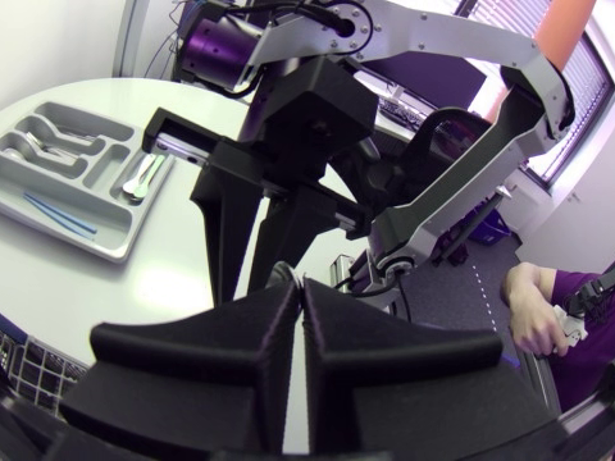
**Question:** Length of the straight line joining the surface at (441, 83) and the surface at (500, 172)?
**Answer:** 1.597 m

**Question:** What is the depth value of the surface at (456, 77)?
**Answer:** 1.475 m

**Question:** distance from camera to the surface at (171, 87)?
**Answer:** 0.709 m

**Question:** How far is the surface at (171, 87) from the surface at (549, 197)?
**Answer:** 3.879 m

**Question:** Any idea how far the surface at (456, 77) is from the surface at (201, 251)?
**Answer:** 1.822 m

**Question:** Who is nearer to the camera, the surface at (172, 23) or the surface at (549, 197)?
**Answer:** the surface at (172, 23)

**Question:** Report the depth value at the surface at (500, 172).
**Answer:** 0.295 m

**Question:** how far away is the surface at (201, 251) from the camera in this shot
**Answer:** 0.414 m

